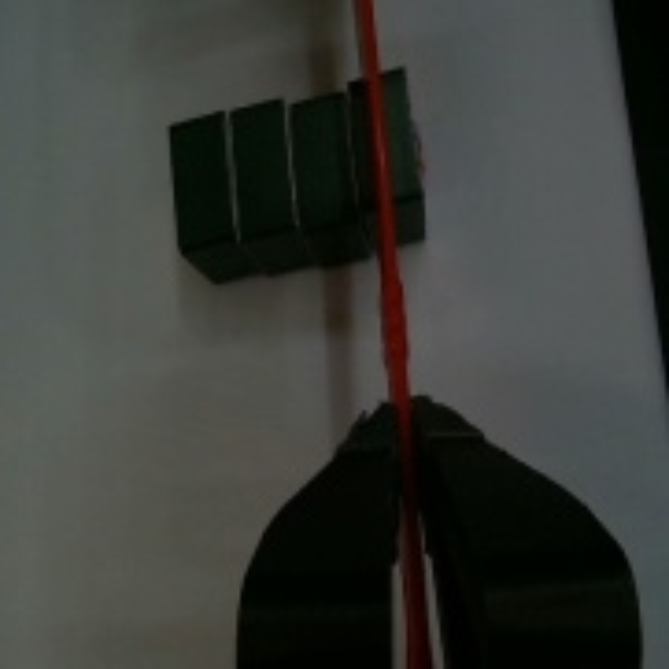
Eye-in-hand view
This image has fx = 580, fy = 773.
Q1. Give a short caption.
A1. Red strand and dark green blocks

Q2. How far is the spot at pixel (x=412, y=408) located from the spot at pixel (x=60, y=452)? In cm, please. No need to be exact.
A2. around 18 centimetres

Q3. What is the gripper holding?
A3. It appears to be holding a long, thin red strand between its fingers.

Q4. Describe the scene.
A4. A dim view looks down on a pale surface with a row of four dark green blocks on it. A long, thin red strand runs from the top of the photo to the bottom, passing in front of the rightmost block and between two dark gripper fingers.

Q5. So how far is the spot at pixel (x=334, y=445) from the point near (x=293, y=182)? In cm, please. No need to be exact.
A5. around 8 centimetres

